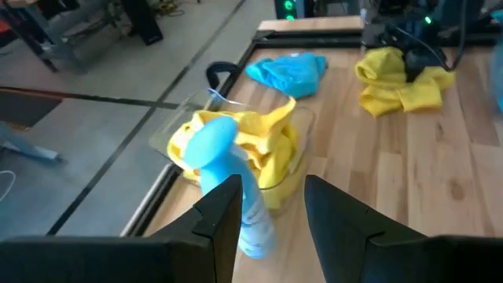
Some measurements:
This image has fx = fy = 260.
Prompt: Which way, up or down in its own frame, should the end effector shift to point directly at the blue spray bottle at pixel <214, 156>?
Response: down

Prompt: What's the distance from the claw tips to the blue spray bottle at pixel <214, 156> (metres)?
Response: 0.112 metres

